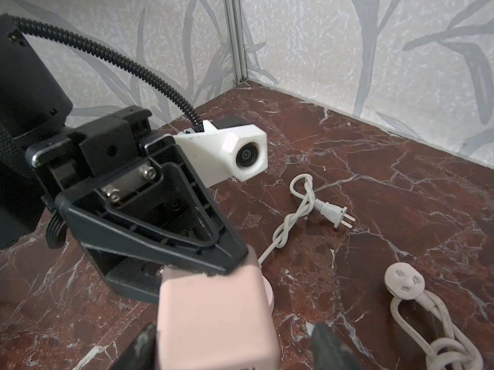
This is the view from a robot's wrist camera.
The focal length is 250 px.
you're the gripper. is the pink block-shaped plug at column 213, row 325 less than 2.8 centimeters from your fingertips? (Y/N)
Y
